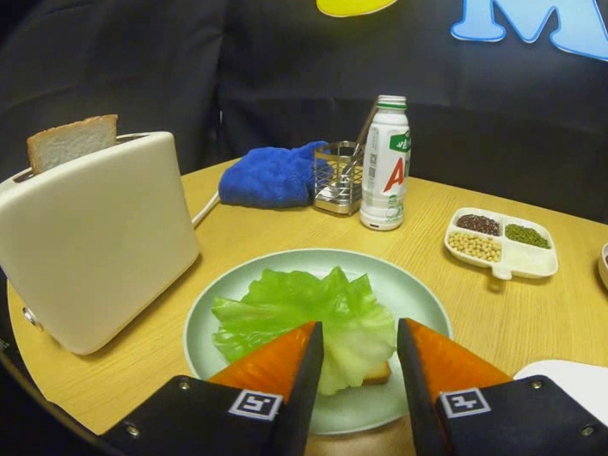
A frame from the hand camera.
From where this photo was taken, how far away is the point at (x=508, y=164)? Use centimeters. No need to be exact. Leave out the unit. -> 43
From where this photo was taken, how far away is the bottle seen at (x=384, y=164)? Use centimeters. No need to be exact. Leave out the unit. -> 34
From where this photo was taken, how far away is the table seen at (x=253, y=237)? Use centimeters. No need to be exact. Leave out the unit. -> 39
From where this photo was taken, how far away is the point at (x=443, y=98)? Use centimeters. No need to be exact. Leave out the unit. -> 46
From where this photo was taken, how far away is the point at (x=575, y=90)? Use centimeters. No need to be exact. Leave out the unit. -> 26
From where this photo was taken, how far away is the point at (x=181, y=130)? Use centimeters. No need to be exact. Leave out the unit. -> 92
